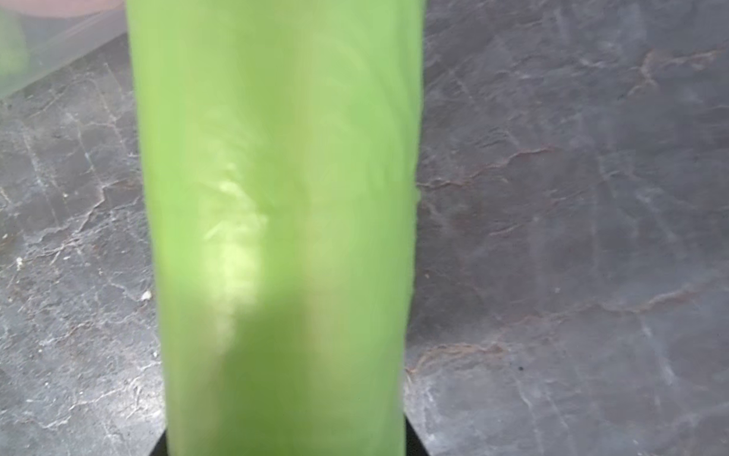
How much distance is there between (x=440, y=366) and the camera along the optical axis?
0.502 feet

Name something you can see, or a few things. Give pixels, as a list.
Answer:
- green roll (279, 136)

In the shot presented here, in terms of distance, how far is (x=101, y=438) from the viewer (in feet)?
0.48

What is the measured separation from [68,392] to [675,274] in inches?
8.75

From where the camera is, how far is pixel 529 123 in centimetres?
14.5

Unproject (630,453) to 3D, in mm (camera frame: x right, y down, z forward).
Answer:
(87, 71, 162)

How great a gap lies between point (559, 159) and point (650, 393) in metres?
0.08

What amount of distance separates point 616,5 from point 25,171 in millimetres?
213

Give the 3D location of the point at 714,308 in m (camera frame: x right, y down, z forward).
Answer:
(0.110, 0.024, 0.158)

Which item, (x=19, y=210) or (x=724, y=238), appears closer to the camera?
(x=19, y=210)

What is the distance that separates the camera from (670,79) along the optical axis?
5.78 inches

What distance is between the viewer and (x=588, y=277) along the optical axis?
0.502ft

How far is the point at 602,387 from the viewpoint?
158 mm

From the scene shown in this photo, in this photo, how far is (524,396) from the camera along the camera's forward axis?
0.16m

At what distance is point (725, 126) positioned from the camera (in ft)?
0.49

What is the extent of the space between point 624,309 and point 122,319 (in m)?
0.18
